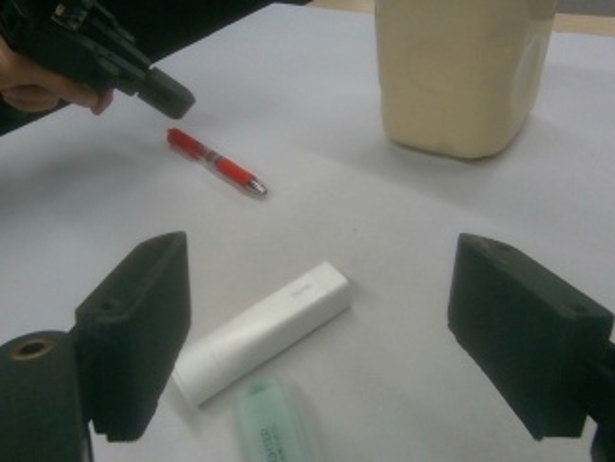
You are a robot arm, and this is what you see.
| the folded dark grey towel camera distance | not in the image |
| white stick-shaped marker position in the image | 266,328 |
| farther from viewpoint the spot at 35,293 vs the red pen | the red pen |
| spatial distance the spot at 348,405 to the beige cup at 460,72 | 18.2 centimetres |
